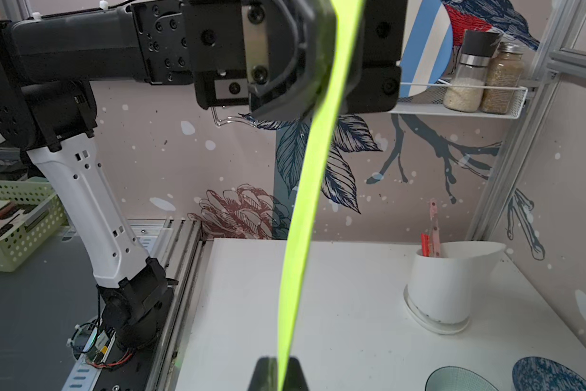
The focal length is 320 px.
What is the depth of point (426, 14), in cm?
60.7
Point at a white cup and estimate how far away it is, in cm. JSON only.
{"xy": [444, 280], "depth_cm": 52.8}
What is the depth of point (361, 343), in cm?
55.6
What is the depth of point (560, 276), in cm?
64.1
